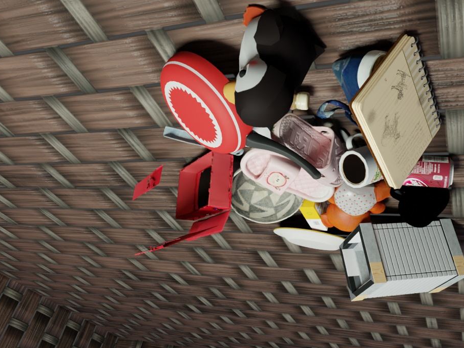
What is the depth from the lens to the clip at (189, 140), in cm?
98.5
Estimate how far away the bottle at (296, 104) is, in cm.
88.1
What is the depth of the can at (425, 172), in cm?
96.7
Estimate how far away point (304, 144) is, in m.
0.895
